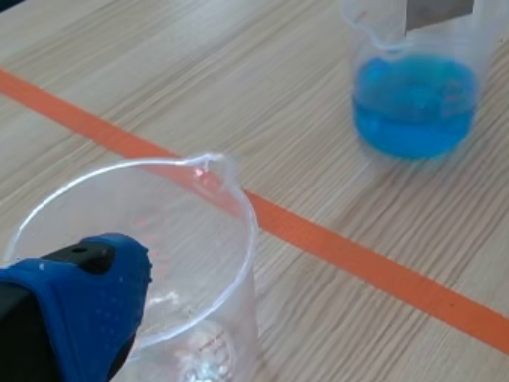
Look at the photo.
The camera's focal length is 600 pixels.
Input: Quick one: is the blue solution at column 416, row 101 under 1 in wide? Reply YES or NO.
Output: NO
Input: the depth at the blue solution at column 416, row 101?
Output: From the viewpoint of this photo, the blue solution at column 416, row 101 is 0.337 m away.
